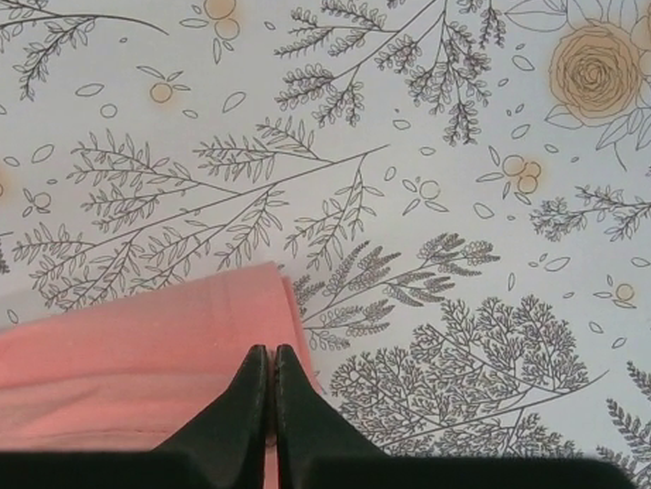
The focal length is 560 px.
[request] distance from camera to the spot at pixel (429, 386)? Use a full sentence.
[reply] From the look of it, the spot at pixel (429, 386) is 0.233 m from the camera.
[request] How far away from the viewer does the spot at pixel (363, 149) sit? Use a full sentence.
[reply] In this image, the depth of the spot at pixel (363, 149) is roughly 0.232 m.
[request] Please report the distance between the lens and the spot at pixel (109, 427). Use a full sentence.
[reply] From the lens, the spot at pixel (109, 427) is about 0.196 m away.
